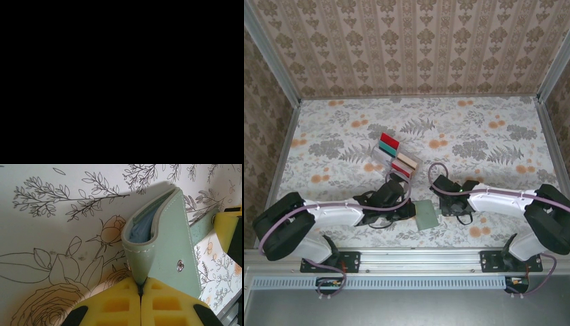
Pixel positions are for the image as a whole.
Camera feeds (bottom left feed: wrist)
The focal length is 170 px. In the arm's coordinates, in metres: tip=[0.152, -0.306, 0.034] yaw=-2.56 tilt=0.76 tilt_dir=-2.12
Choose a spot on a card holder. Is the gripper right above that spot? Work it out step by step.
Card holder: pixel (170, 239)
Spot straight below the gripper: (119, 274)
Offset right in the image ≈ 0.026 m
Offset up in the image ≈ 0.023 m
Image right, in the arm's axes = (cos(yaw), sin(yaw)) = (cos(-2.56), sin(-2.56)) = (-0.836, -0.549)
Image up, in the arm's axes = (-sin(yaw), cos(yaw)) = (0.549, -0.836)
Move = offset right × image right + offset up × image up = 0.026 × (-0.836, -0.549) + 0.023 × (0.549, -0.836) = (-0.009, -0.034) m
Goal = tip + move = (0.152, -0.306) + (-0.009, -0.034) = (0.143, -0.340) m
Distance to move = √((-0.009)² + (-0.034)²) = 0.035 m
Lined up (within 0.02 m)? 0.035 ≥ 0.02, so no
